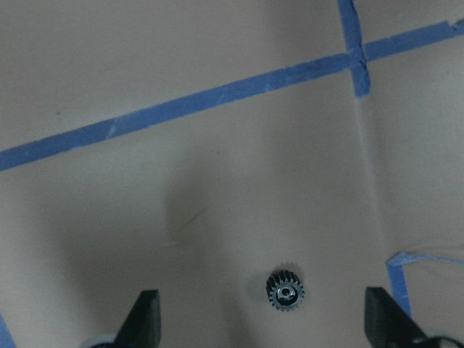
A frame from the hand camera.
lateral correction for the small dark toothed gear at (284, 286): Right
